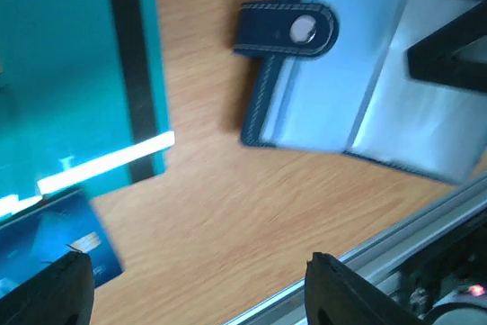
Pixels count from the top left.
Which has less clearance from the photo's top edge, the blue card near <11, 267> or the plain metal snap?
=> the plain metal snap
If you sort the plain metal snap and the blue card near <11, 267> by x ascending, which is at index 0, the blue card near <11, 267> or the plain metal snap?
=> the blue card
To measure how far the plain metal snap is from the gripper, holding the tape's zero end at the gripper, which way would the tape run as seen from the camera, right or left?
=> right
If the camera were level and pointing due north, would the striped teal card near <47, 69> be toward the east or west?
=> west
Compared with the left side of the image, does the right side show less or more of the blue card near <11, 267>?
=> less
